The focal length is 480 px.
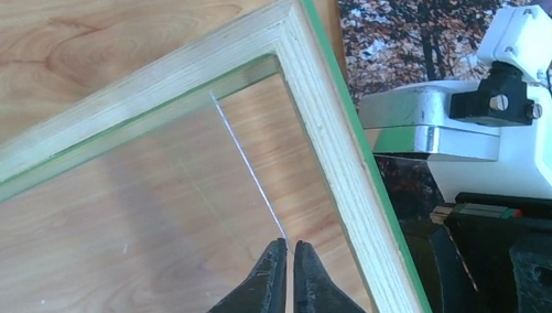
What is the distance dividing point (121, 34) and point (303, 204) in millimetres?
189

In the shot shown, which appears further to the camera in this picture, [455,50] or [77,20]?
[455,50]

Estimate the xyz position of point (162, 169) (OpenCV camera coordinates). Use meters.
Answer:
(-0.084, 0.010, 0.359)

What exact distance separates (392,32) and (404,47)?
1.7cm

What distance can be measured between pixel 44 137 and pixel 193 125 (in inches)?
7.09

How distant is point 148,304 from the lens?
34.6 cm

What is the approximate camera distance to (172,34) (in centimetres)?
37.1

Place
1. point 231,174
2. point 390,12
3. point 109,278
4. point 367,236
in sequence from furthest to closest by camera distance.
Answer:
1. point 390,12
2. point 231,174
3. point 109,278
4. point 367,236

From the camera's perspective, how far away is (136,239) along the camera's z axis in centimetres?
34.8

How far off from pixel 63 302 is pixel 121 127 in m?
0.204

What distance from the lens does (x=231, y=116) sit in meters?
0.379

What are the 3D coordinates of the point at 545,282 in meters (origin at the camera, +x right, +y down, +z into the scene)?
(0.089, 0.042, 0.150)

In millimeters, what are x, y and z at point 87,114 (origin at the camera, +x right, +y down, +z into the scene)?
(-72, -16, 186)

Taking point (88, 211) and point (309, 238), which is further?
point (309, 238)

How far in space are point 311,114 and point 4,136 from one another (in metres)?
0.256

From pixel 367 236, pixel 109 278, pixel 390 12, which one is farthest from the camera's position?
pixel 390 12

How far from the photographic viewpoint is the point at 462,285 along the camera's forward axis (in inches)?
7.72

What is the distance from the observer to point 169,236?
355 millimetres

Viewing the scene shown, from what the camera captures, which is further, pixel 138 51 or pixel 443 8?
pixel 443 8

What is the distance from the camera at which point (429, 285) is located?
0.195 meters

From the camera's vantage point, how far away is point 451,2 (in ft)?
1.375

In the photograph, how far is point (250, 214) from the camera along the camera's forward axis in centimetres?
37.7

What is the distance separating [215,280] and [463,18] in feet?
1.007
